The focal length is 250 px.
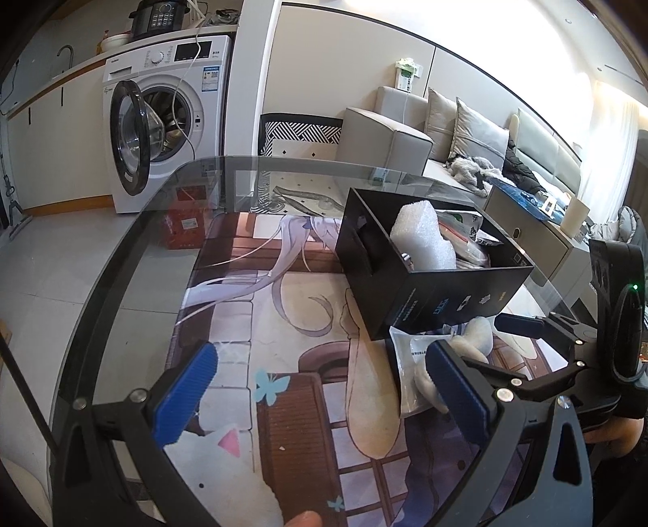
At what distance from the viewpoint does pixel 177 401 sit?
66 millimetres

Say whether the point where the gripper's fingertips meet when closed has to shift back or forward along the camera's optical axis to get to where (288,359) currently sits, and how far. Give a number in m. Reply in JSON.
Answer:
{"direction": "forward", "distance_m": 0.037}

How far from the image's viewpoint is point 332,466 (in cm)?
11.4

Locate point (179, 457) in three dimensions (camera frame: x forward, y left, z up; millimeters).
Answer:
(97, 85, -111)

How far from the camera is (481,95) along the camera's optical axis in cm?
126.7

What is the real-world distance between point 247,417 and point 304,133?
5.264ft

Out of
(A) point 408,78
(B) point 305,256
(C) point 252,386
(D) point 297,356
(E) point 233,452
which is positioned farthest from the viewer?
(A) point 408,78

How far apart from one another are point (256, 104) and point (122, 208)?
34.20 inches

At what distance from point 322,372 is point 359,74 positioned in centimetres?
166.3

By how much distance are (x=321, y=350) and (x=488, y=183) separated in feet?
4.275

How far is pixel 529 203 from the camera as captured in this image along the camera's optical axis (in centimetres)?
62.2

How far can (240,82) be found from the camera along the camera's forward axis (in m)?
0.760

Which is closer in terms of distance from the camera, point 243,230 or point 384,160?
point 243,230

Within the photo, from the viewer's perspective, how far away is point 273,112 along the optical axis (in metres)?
1.316

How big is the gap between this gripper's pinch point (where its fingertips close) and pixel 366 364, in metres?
0.065

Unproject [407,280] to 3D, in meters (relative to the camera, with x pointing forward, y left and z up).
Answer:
(0.147, -0.052, -0.006)

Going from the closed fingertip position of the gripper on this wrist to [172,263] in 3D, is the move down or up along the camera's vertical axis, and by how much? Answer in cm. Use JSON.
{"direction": "up", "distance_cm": 4.1}

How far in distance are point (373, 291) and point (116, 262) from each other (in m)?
0.266

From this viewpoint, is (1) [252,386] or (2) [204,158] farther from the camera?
(2) [204,158]

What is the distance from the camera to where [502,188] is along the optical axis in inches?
27.77

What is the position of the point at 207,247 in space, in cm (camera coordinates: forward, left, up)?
(24.1, 12.0, 2.3)

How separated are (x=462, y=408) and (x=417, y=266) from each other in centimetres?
11.9

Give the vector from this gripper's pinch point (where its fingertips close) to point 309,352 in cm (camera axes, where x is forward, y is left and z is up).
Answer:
(4.4, 0.9, -2.5)

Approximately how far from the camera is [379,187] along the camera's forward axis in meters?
0.552

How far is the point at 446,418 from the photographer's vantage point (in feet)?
0.470

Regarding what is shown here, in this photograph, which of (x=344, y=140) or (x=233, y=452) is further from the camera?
(x=344, y=140)

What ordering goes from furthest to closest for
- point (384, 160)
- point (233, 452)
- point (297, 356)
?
point (384, 160) → point (297, 356) → point (233, 452)
